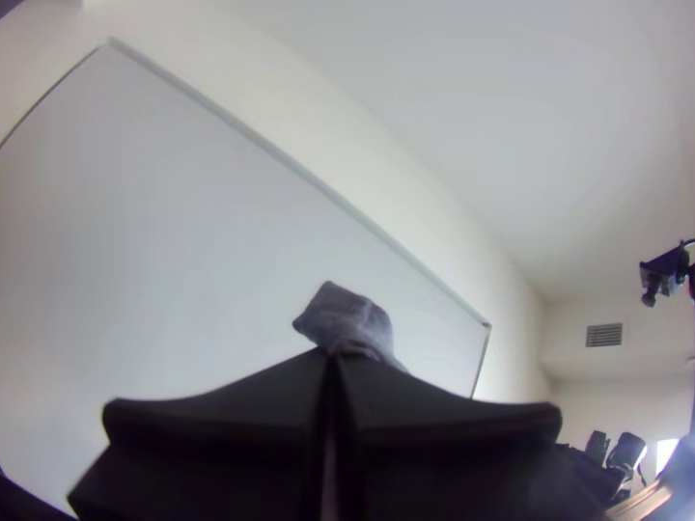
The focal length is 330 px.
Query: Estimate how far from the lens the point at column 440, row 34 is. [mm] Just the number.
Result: 821
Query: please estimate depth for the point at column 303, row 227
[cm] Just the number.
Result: 95
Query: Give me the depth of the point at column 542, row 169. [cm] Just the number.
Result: 107
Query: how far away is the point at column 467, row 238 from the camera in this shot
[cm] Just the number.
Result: 135
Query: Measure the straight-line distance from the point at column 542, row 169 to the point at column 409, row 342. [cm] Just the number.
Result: 81
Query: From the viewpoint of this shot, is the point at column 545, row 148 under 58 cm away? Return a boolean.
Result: false
